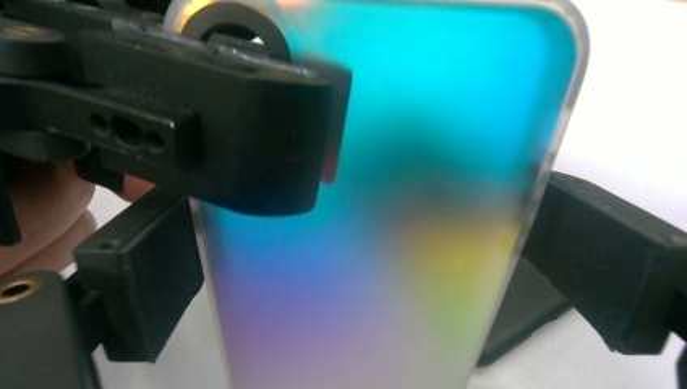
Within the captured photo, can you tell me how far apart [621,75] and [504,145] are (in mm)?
255

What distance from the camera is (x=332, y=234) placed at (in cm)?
6.9

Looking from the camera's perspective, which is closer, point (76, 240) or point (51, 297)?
point (51, 297)

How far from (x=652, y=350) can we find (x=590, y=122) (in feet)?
0.664

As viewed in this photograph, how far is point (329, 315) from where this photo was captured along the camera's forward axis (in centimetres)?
8.0

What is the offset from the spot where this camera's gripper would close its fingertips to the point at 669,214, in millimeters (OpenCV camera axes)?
(156, 4, 64)

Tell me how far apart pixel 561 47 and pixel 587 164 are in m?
0.188

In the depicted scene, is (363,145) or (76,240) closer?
(363,145)

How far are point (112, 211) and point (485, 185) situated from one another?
330 mm

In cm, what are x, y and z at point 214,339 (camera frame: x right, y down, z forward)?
(-7.5, 8.5, 20.5)

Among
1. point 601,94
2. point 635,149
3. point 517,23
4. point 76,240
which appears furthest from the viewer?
point 601,94

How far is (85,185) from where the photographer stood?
0.118 m

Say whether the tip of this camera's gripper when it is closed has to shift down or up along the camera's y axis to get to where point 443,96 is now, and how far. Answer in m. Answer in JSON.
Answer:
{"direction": "up", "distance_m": 0.022}

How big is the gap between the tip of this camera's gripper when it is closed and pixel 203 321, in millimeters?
156

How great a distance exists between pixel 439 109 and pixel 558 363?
149mm

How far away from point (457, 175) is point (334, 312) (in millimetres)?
40

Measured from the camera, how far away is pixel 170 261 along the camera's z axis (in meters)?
0.071

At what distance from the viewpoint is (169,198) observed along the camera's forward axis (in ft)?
0.244

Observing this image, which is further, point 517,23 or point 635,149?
point 635,149

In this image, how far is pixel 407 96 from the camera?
2.24 inches

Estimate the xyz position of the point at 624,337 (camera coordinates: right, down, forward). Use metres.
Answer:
(0.054, 0.027, 0.067)

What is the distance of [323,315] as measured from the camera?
0.080 m

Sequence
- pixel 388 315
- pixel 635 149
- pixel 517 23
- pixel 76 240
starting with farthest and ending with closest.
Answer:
pixel 635 149
pixel 76 240
pixel 388 315
pixel 517 23

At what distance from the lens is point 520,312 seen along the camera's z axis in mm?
159

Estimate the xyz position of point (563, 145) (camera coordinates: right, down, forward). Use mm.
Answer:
(138, -31, 220)

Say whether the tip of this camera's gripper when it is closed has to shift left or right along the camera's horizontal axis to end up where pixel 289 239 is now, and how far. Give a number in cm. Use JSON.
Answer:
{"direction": "left", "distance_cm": 1.9}

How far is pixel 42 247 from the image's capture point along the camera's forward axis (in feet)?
0.367
